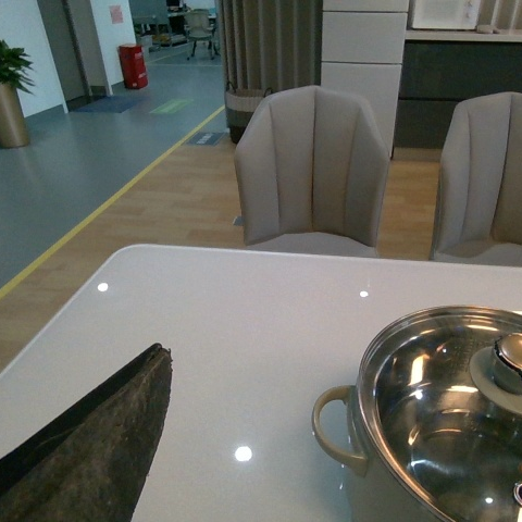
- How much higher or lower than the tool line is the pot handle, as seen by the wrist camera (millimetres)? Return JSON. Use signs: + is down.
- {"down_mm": 218}
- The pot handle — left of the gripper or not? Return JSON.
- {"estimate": false}
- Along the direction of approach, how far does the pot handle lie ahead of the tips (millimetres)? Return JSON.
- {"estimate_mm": 131}
